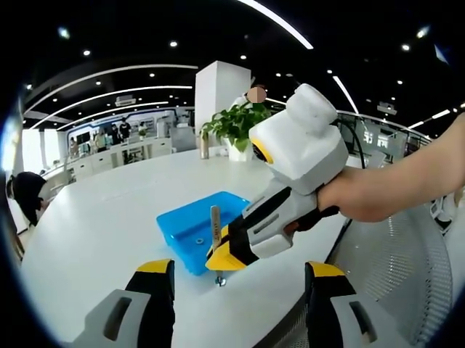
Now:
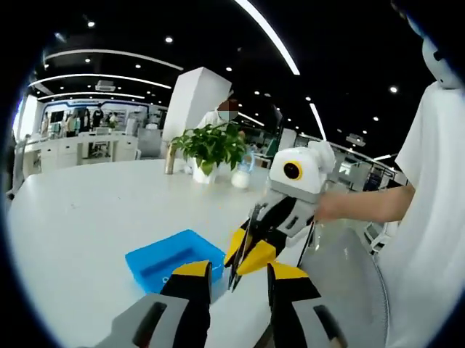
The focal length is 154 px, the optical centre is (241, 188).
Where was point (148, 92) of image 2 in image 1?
[171, 96]
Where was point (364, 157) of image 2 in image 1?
[399, 127]
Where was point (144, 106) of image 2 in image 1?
[170, 110]
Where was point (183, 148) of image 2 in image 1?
[214, 131]
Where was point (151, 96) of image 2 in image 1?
[175, 99]
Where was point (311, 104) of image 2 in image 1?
[334, 77]
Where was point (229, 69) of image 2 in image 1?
[243, 57]
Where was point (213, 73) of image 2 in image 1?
[229, 64]
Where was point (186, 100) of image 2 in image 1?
[210, 94]
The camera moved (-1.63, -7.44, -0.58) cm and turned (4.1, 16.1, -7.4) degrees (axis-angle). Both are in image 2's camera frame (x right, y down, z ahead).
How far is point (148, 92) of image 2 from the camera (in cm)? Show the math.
In image 1: (171, 96)
Lens distortion: too large to triangulate
Estimated depth ≈ 353.6 cm
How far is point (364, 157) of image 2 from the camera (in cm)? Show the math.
In image 1: (399, 127)
Lens distortion: too large to triangulate
Estimated depth ≈ 403.3 cm
